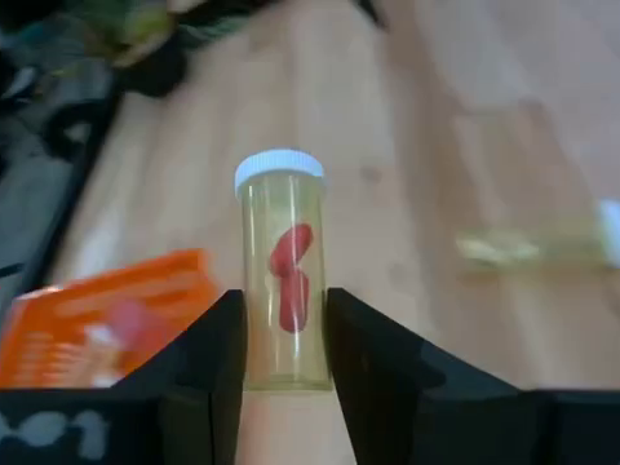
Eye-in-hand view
Measure the gap from the fingertips to the yellowish pill bottle at (284, 291). Tell me briefly.

approx 1.4 cm

